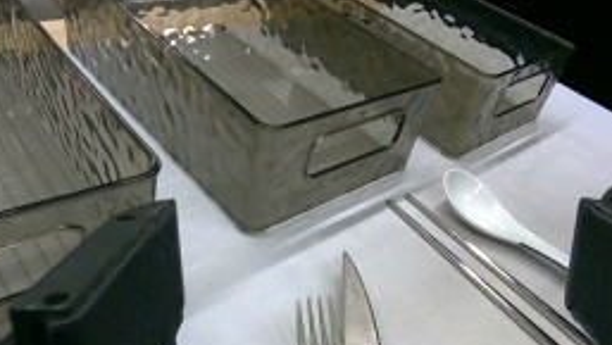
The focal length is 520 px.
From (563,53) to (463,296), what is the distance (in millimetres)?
268

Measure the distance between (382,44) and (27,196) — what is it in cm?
24.7

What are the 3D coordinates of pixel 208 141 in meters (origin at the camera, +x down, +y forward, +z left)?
(-0.018, 0.302, 0.055)

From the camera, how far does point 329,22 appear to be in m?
0.408

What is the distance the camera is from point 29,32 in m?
0.314

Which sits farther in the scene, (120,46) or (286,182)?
(120,46)

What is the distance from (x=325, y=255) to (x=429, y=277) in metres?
0.064

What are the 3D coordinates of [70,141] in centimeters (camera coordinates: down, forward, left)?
(-1.8, 31.0, 13.7)

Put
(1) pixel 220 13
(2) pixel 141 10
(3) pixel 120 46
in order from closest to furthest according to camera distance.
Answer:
(3) pixel 120 46 < (2) pixel 141 10 < (1) pixel 220 13

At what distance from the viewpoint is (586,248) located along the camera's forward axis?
0.285ft

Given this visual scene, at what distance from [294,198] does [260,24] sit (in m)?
0.230

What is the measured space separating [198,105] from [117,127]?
2.45 inches

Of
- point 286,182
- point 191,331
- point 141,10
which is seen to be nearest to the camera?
point 191,331

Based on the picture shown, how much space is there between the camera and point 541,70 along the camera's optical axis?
0.425 m

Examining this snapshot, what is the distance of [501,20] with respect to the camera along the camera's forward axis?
1.643ft

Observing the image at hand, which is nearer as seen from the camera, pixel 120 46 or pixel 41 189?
pixel 41 189

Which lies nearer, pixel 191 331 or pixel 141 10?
pixel 191 331

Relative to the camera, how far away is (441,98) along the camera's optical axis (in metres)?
0.399

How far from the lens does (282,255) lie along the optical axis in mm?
295

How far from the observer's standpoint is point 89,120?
271mm

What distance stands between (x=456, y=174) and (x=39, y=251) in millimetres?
256

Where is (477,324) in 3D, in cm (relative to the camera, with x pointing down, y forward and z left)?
(8.5, 27.9, -9.6)

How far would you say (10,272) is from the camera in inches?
9.89
